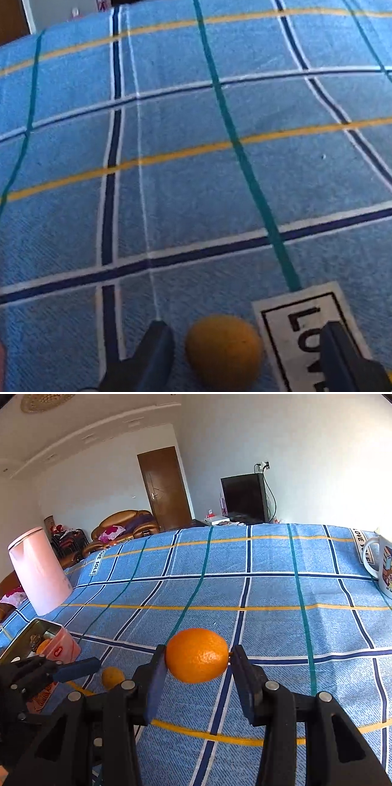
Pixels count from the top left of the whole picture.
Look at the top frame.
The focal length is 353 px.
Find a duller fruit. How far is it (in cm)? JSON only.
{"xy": [224, 354], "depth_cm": 10.9}
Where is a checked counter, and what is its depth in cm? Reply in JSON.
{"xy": [198, 193], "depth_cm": 18.3}
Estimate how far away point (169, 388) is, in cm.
11.6
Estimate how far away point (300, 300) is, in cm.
14.0
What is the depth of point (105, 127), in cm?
23.2
